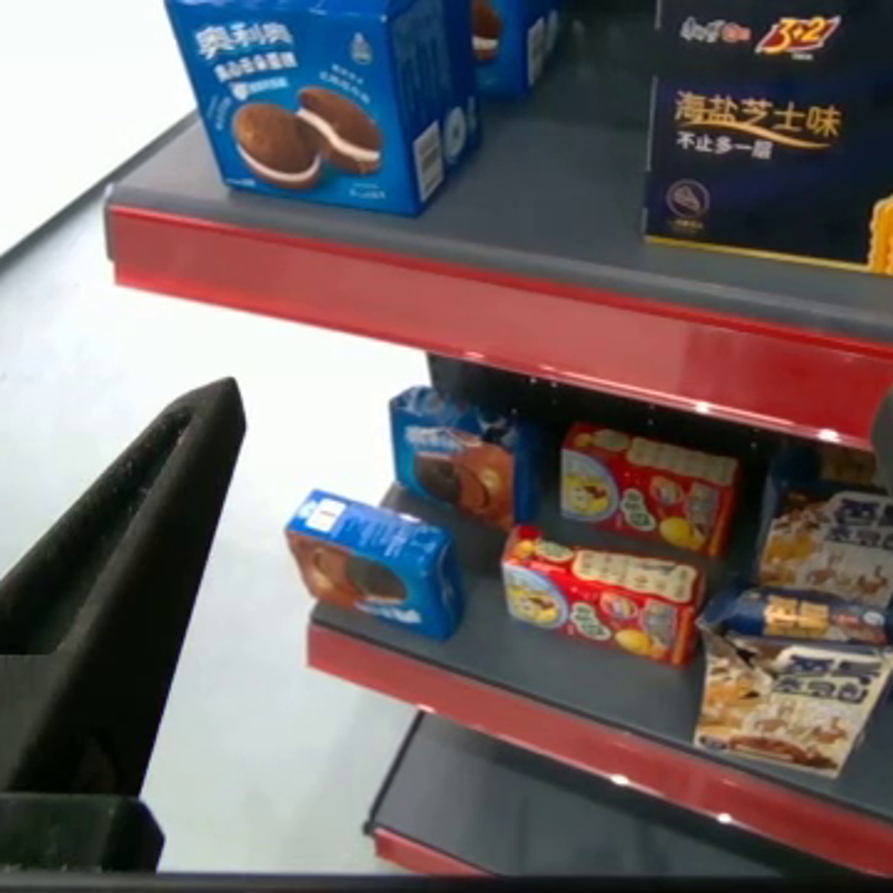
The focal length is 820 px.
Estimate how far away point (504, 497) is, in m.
0.69
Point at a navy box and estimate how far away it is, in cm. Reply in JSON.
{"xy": [331, 78], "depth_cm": 32.6}
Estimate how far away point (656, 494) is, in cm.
65.8
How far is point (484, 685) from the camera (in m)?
0.63
